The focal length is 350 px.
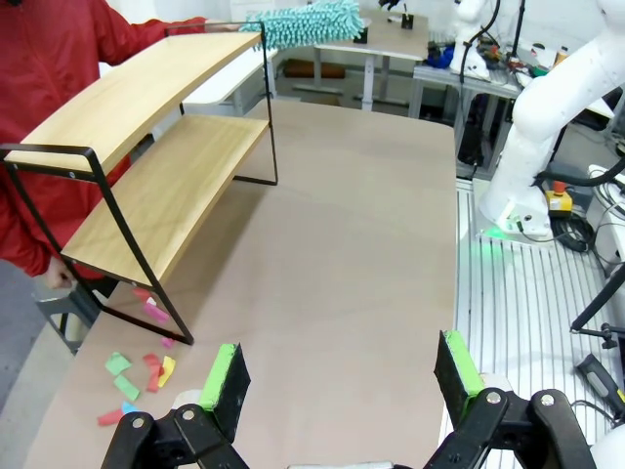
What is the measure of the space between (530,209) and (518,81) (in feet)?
4.147

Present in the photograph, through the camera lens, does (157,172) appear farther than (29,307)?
No

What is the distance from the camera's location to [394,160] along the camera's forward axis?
33.03 inches

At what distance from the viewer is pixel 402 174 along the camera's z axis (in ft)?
2.640

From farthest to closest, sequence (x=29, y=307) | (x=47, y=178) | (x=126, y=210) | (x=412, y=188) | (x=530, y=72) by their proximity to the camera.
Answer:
(x=530, y=72) → (x=29, y=307) → (x=412, y=188) → (x=47, y=178) → (x=126, y=210)

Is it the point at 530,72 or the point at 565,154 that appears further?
the point at 565,154

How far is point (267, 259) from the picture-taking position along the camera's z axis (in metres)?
0.639

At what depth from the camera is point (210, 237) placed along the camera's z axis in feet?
2.219

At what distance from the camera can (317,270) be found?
24.51 inches

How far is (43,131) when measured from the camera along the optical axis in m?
0.336

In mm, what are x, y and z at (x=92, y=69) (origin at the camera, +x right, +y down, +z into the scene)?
(-456, -345, 555)

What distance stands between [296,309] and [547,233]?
0.741m

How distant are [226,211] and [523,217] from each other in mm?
746

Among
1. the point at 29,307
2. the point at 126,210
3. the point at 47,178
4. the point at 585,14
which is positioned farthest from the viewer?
the point at 585,14

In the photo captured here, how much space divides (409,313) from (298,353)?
0.631 feet

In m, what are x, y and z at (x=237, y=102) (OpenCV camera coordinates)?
(-0.325, -0.563, 1.343)

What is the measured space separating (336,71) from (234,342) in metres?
3.293

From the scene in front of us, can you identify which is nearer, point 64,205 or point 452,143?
point 64,205

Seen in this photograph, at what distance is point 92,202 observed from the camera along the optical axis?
64.9cm

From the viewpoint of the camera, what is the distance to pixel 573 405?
1.785ft

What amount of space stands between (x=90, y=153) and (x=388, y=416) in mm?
478

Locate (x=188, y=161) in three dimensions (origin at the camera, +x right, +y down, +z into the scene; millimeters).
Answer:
(-222, -136, 574)

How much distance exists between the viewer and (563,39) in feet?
8.316
